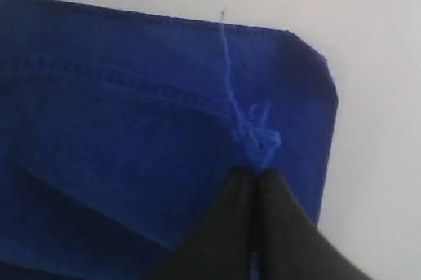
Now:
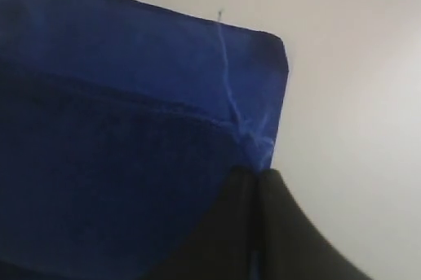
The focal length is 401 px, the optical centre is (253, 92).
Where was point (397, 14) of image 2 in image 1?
out of view
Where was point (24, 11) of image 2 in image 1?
out of view
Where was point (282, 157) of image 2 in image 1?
hidden
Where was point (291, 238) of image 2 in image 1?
on the gripper
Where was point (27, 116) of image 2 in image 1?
out of view
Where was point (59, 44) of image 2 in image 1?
out of view
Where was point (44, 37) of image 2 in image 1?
out of view
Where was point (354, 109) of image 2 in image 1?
out of view
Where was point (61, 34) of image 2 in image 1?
out of view
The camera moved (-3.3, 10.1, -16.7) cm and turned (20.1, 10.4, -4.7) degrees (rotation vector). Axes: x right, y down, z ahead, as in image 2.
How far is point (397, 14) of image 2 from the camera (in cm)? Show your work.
Match in image 1: out of view, so can't triangulate
Depth ≈ 45.5 cm
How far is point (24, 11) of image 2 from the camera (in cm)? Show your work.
Match in image 1: out of view, so can't triangulate
Depth ≈ 36.7 cm
